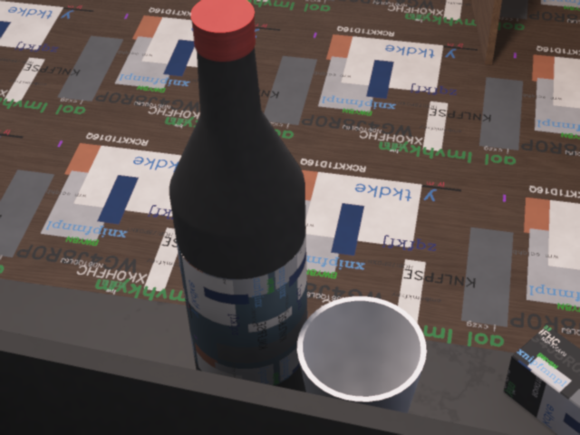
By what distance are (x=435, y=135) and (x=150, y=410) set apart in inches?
52.32

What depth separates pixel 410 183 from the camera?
1752 millimetres

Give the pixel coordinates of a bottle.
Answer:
[239, 214]

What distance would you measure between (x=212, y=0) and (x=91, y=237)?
123.5 centimetres

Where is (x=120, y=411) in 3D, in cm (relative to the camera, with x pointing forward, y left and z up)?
(58.7, 9.8, -11.3)

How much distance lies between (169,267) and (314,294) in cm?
23.9

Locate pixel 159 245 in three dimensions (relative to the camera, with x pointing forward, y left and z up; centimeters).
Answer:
(166.6, 21.4, -4.5)

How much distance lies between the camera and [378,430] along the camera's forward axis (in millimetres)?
531

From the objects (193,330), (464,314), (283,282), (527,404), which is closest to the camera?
(283,282)

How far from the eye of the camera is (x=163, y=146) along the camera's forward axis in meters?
1.83

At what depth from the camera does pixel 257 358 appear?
0.62m

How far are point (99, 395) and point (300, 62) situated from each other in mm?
1474

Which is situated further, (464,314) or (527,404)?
(464,314)

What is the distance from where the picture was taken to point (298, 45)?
202.7 cm

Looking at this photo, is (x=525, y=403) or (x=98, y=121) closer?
(x=525, y=403)

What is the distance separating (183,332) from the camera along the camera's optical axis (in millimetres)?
727

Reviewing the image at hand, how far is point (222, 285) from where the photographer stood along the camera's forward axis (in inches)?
22.44

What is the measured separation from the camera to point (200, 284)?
57.8cm
